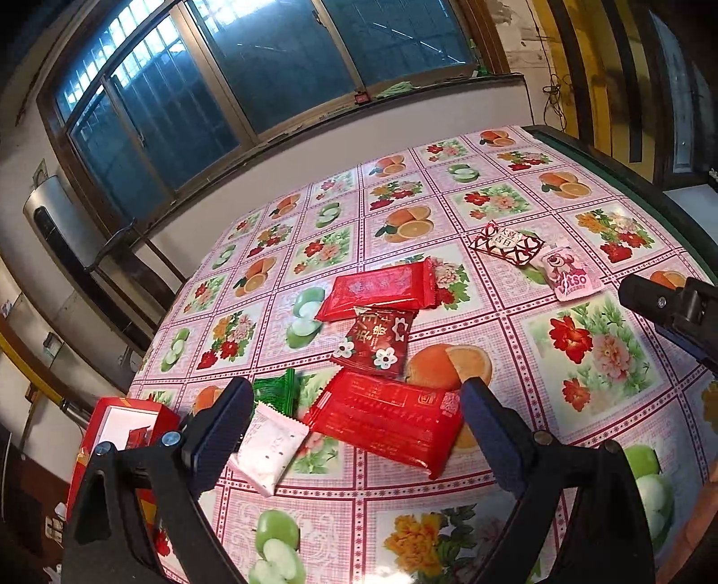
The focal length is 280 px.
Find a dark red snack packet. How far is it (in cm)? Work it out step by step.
Pixel: (372, 347)
Opposite edges: (347, 332), (407, 346)
Size in the image = √((407 - 347)² + (346 - 332)²) = 62 px
Actual size ≈ 4.8 cm
Distance from the camera = focal length × actual size / size in the image = 280 × 4.8 / 62 = 21.7 cm
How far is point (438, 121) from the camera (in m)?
0.983
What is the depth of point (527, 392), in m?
0.149
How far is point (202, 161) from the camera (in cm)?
123.4
